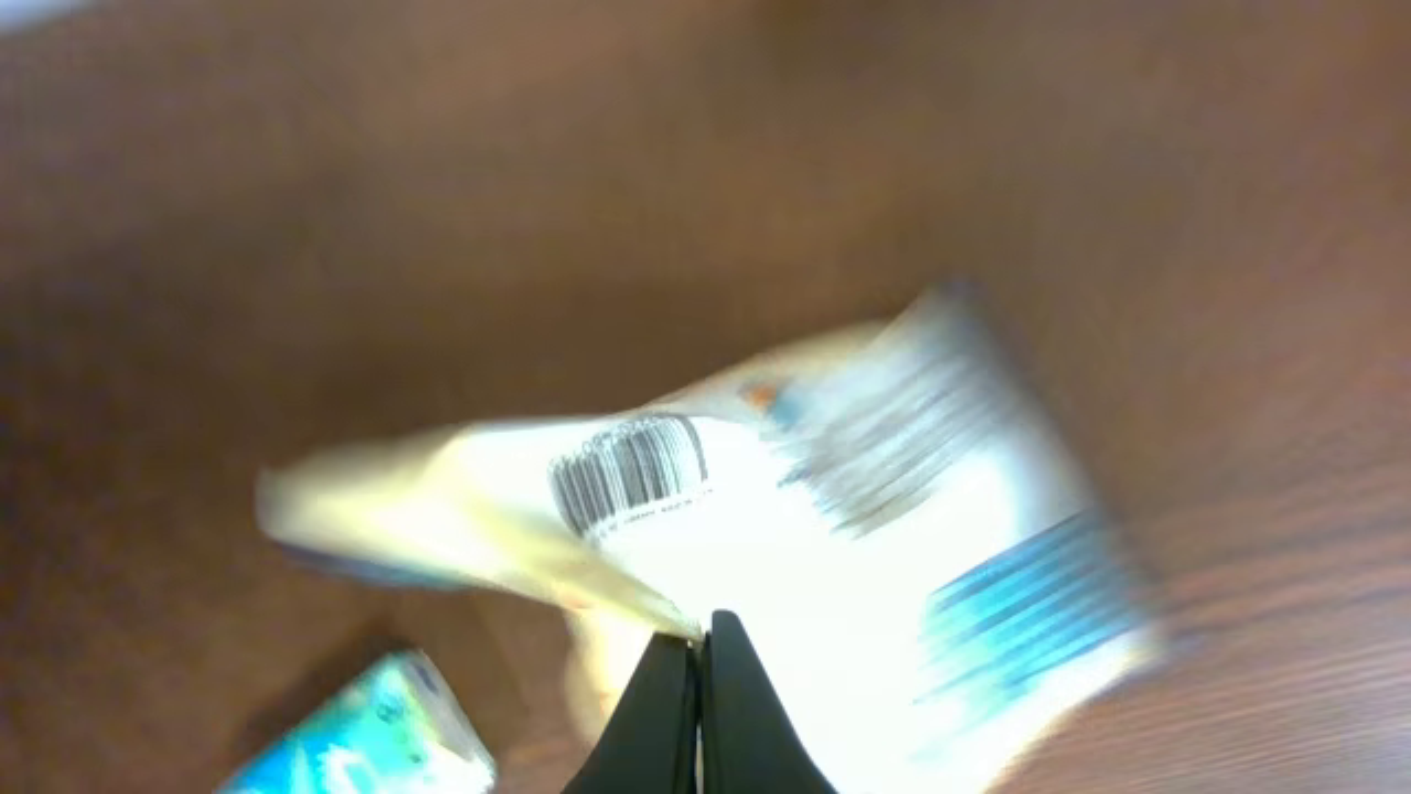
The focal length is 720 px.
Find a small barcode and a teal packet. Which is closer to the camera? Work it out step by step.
Small barcode: at (640, 464), depth ≈ 25.7 cm
Teal packet: at (389, 739), depth ≈ 22.5 cm
Depths: 22.5 < 25.7
Closer to the camera: teal packet
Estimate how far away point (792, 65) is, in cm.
28.5
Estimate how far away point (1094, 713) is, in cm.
21.9
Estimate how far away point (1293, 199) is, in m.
0.243
